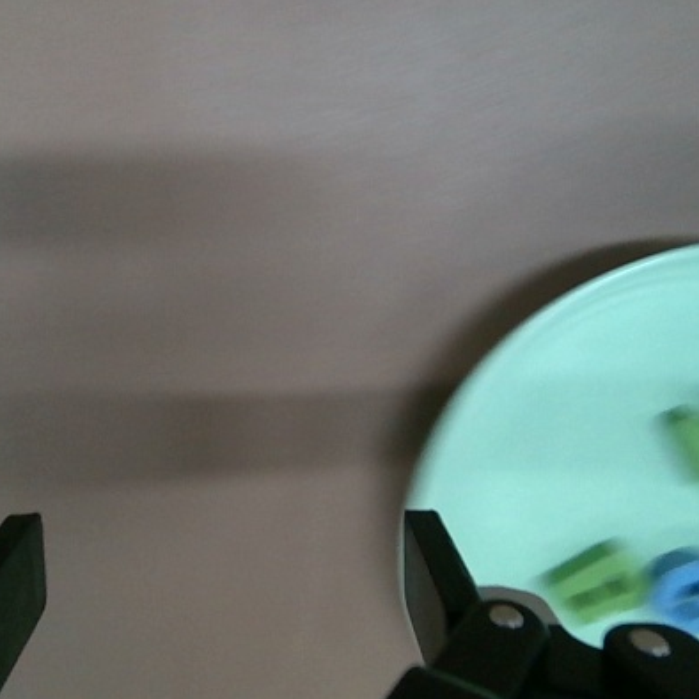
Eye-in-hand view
measured fingertip distance to the pale green plate located at x=550, y=462 (inches): 5.3
